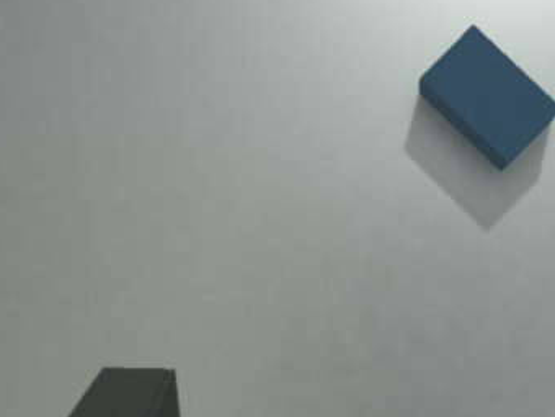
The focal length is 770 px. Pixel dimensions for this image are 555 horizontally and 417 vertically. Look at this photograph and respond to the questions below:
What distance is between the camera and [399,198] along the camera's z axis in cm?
26.8

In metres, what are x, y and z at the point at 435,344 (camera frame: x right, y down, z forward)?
(0.055, 0.047, 0.262)

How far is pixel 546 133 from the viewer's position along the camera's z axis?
26.0 cm

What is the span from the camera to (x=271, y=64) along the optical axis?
11.01 inches

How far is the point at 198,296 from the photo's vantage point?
27.8 centimetres

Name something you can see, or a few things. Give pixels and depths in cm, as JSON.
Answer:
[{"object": "block", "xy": [487, 97], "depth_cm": 24.3}]

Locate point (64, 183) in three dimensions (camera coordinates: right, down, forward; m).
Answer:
(-0.077, -0.009, 0.290)

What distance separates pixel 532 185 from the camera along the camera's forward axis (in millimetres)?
260

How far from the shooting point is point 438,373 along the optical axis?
0.855 feet

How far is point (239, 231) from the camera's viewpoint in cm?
27.7

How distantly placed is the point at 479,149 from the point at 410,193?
2.8cm

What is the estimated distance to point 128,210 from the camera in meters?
0.285
